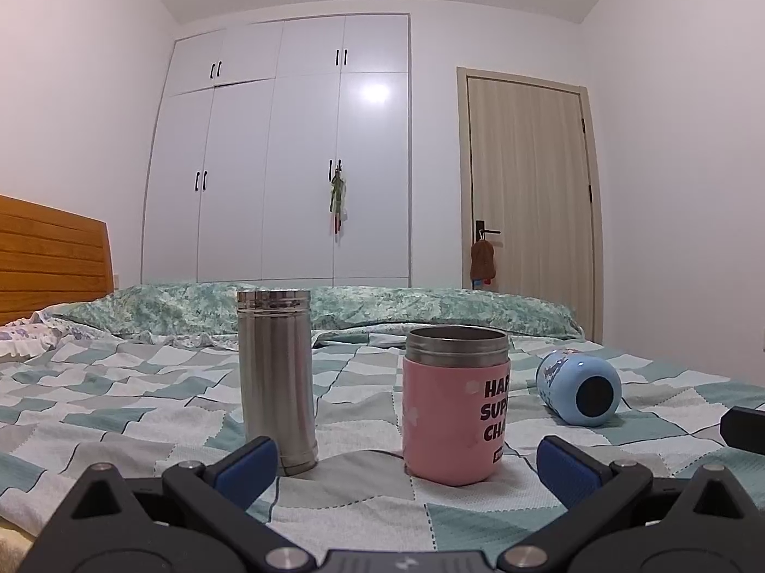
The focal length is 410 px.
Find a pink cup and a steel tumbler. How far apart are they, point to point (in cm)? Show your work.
Pink cup: pixel (454, 406), depth ≈ 27.3 cm
Steel tumbler: pixel (277, 380), depth ≈ 29.4 cm
Offset across the image ≈ 13.0 cm
Depth offset = 29.4 - 27.3 = 2.1 cm
Distance = √(offset across the image² + depth offset²) = √(13.0² + 2.1²) = 13.2 cm
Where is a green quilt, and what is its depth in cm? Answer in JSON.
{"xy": [410, 308], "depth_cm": 111.3}
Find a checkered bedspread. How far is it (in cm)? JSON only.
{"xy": [137, 412], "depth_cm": 38.0}
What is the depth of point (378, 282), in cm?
224.3
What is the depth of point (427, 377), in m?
0.279
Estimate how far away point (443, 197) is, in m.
2.229
